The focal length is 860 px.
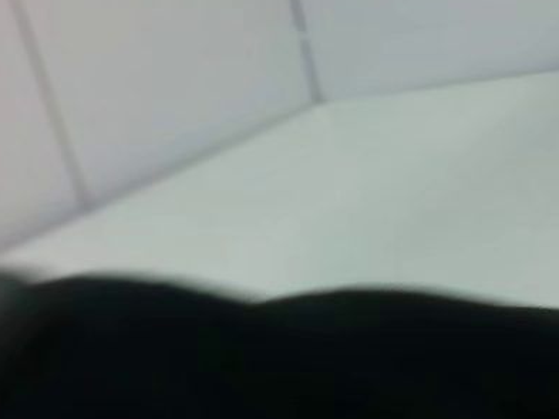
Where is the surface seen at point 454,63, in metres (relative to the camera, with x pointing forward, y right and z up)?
(1.072, 0.217, 0.182)

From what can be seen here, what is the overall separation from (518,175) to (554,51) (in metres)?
0.362

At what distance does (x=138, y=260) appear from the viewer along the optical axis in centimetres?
73.7

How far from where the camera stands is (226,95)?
1.098 m

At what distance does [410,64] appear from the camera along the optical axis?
1.111 meters

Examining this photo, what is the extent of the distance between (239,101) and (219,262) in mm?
471

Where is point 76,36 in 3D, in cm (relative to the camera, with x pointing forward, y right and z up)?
(94.5, -21.3, 18.2)

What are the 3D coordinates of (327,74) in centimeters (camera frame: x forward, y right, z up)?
(119.2, 6.7, 18.5)

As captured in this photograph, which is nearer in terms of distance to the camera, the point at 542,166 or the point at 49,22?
the point at 542,166

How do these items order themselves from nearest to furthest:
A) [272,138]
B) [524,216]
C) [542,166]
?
1. [524,216]
2. [542,166]
3. [272,138]

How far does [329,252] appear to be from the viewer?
63.0 cm

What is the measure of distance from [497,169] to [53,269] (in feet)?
1.303

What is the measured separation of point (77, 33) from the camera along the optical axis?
0.946 m

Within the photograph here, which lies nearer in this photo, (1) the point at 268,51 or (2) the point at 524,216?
(2) the point at 524,216

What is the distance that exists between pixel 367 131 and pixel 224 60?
0.209 metres

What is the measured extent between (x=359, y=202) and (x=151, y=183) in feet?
1.195

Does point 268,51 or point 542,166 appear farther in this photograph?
point 268,51

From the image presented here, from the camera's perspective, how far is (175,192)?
3.156 ft

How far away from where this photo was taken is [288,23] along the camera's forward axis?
3.814ft

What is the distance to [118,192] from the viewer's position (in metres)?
0.996

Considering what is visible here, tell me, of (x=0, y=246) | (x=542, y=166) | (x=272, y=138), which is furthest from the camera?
(x=272, y=138)

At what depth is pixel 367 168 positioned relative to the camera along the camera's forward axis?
842mm

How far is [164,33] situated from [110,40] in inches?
2.89
